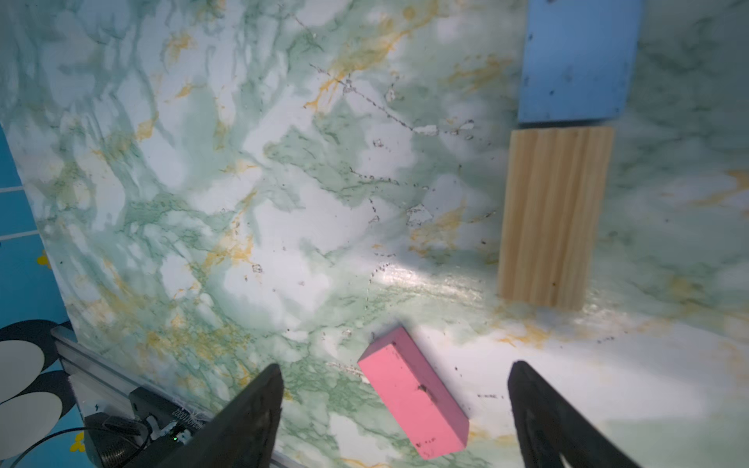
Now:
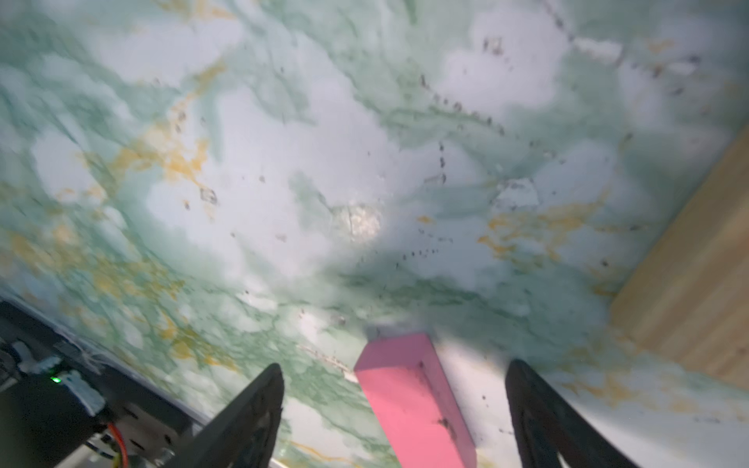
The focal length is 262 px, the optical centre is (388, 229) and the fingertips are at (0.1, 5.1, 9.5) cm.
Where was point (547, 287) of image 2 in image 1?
[459, 268]
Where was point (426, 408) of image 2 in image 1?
[408, 379]
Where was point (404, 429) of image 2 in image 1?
[400, 403]
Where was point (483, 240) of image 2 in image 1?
[411, 248]
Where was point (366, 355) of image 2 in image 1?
[366, 353]
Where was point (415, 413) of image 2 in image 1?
[402, 386]
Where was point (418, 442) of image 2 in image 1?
[412, 412]
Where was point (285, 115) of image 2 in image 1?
[289, 208]
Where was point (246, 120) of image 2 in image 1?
[270, 216]
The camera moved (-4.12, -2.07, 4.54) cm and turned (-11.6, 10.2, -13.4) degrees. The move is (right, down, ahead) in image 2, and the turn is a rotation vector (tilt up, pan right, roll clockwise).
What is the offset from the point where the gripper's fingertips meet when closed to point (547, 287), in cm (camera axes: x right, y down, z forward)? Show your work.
Match in image 1: (459, 268)
Lens distortion: small
Without the rotation = (459, 268) rotated by (11.6, -10.2, 13.4) degrees = (406, 224)
Shift in x = 406 - 547 = -141 px
Pixels from centre = 406 - 388 = 18 px
Depth = (focal length · move right - pixels from centre · move ahead) / shift = (262 · (-4.12) - 18 · 4.54) / (-141) = (-1079.44 - 81.72) / (-141) = -1161.16 / (-141) = 8.2 cm
Right of the camera = (x - centre x) · depth / focal length = (547 - 388) · 8.2 / 262 = 5.0 cm
Down from the camera = (y - centre y) · depth / focal length = (287 - 229) · 8.2 / 262 = 1.8 cm
Offset = (right, down, depth) - fingertips = (5.0, 1.8, 8.2) - (0.1, 5.1, 9.5) = (4.9, -3.3, -1.3) cm
Between the fingers? no
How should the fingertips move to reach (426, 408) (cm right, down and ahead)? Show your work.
Match in image 1: (408, 379)
Lens distortion: small
Without the rotation = (408, 379) rotated by (11.6, -10.2, 13.4) degrees = (335, 312)
Shift in y = 312 - 408 = -96 px
Pixels from centre = 312 - 229 = 83 px
Depth = (focal length · move down - pixels from centre · move ahead) / shift = (262 · (-2.07) - 83 · 4.54) / (-96) = (-542.34 - 376.82) / (-96) = -919.16 / (-96) = 9.6 cm
Right of the camera ≈ 1.4 cm
Down from the camera ≈ 6.1 cm
Offset = (right, down, depth) - fingertips = (1.4, 6.1, 9.6) - (0.1, 5.1, 9.5) = (1.3, 1.0, 0.1) cm
Between the fingers? yes
